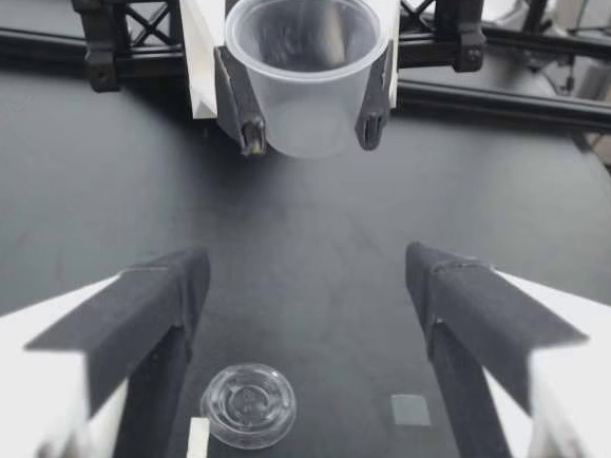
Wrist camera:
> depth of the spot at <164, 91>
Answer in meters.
0.546 meters.
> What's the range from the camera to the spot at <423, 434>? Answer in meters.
0.335 meters.
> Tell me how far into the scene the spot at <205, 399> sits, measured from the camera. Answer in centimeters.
33.2 centimeters.
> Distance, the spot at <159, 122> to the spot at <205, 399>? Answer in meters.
0.249 meters.
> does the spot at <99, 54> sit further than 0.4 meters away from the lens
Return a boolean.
False
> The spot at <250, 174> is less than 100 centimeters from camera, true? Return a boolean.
True
